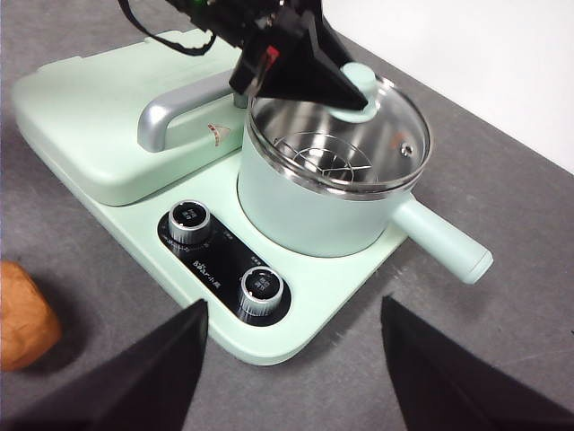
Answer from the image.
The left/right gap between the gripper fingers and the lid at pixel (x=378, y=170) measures 76 mm right.
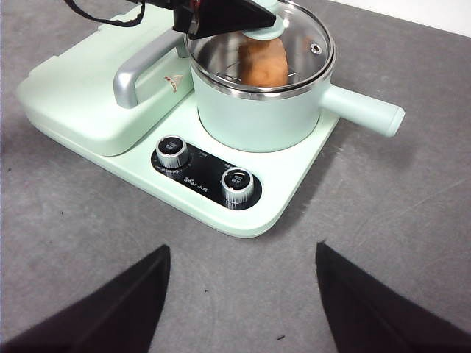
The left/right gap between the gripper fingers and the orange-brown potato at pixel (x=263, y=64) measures 23 mm right.
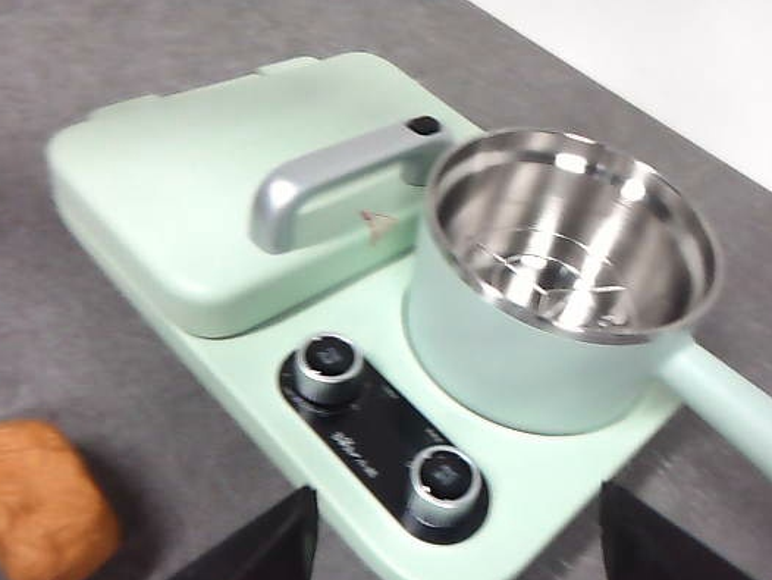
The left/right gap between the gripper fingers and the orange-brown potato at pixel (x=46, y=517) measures 178 mm left.
